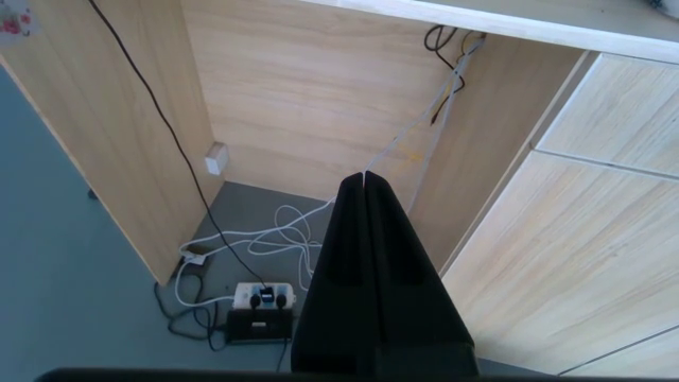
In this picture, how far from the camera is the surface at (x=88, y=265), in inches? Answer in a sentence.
The surface at (x=88, y=265) appears at a camera distance of 43.9in.
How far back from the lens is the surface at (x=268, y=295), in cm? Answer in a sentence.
From the lens, the surface at (x=268, y=295) is about 103.5cm away.
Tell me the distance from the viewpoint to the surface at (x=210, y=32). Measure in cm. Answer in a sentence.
The surface at (x=210, y=32) has a depth from the camera of 89.7cm.
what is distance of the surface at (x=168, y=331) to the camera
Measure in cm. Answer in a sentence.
From the lens, the surface at (x=168, y=331) is about 101.5cm away.
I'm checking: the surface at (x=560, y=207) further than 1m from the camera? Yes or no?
no
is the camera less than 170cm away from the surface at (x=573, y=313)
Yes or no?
yes
